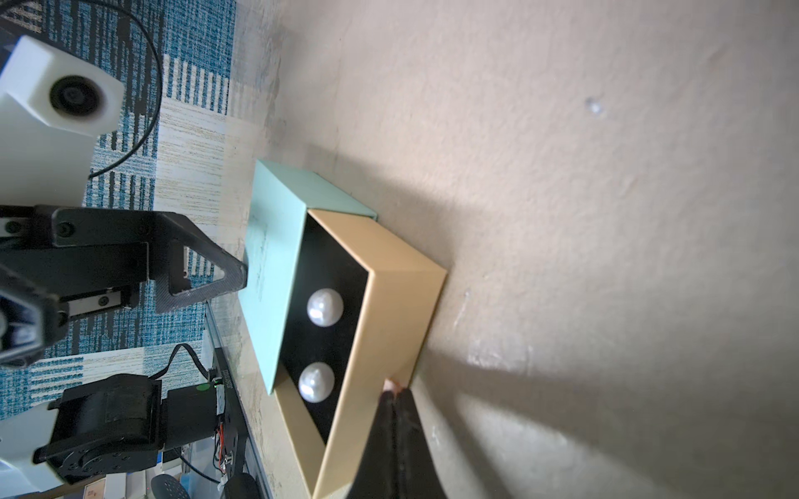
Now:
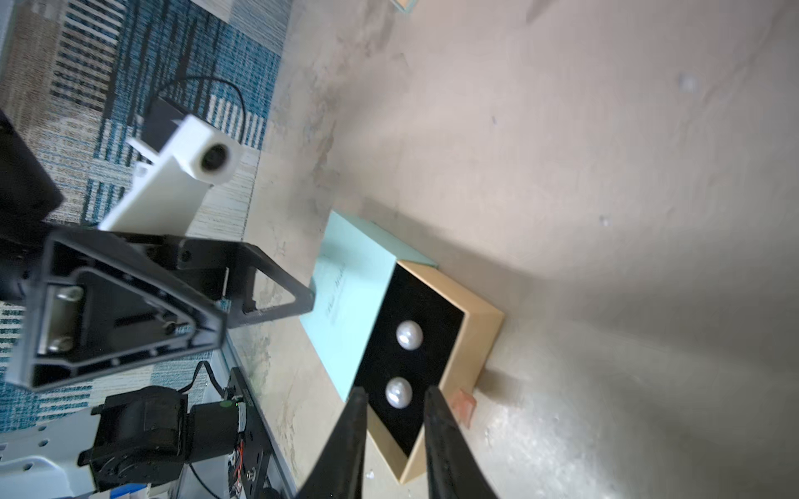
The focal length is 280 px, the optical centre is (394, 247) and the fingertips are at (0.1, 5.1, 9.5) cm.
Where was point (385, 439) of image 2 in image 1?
[307, 439]
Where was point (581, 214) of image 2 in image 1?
[555, 105]
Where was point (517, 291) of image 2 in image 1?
[466, 236]
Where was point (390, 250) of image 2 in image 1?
[304, 199]
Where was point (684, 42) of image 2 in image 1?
out of view
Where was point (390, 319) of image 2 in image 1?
[305, 288]
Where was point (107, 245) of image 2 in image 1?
out of view
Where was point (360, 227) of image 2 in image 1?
[281, 176]
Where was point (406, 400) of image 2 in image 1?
[324, 392]
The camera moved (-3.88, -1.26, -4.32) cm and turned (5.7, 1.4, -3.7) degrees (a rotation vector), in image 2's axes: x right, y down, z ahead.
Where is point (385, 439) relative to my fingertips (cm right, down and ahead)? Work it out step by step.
In image 1: (307, 439)
Lens distortion: small
Without the rotation = (307, 439) rotated by (-5.7, -1.4, 3.7) degrees = (278, 478)
Parallax in x = 278 - 385 = -107 px
Pixels from centre = 278 - 394 = -116 px
Depth = (focal length * move right - pixels from centre * move ahead) / parallax = (280 * (-3.88) - (-116) * (-4.32)) / (-107) = (-1086.4 - 501.12) / (-107) = -1587.52 / (-107) = 14.8 cm
Right of the camera ~ -0.5 cm
Down from the camera ~ 9.4 cm
From the fingertips = (right, down, depth) - fingertips = (-0.5, 9.4, 14.8) - (0.1, 5.1, 9.5) = (-0.6, 4.3, 5.3) cm
Would the fingertips close on that exact spot? no
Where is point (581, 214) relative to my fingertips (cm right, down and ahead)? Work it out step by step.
In image 1: (555, 105)
Lens distortion: small
Without the rotation = (555, 105) rotated by (-5.7, -1.4, 3.7) degrees = (547, 150)
Parallax in y = 150 - 214 = -64 px
Pixels from centre = 150 - 247 = -97 px
Depth = (focal length * move down - pixels from centre * move ahead) / parallax = (280 * (-1.26) - (-97) * (-4.32)) / (-64) = (-352.8 - 419.04) / (-64) = -771.84 / (-64) = 12.1 cm
Right of the camera = (x - centre x) * depth / focal length = (581 - 394) * 12.1 / 280 = 8.1 cm
Down from the camera = (y - centre y) * depth / focal length = (214 - 247) * 12.1 / 280 = -1.4 cm
From the fingertips = (right, down, depth) - fingertips = (8.1, -1.4, 12.1) - (0.1, 5.1, 9.5) = (8.0, -6.5, 2.6) cm
Would the fingertips close on that exact spot? no
